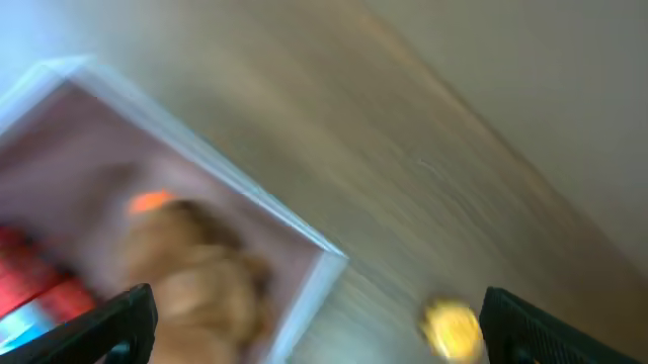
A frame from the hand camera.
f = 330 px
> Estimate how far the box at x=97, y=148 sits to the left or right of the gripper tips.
Left by 17.2 cm
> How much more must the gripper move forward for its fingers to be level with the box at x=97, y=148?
16.5 cm
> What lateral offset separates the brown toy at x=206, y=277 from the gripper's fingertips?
Left by 6.8 cm
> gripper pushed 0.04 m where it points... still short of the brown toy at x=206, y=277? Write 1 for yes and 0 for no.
1
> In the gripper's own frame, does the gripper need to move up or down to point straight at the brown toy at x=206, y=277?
Down
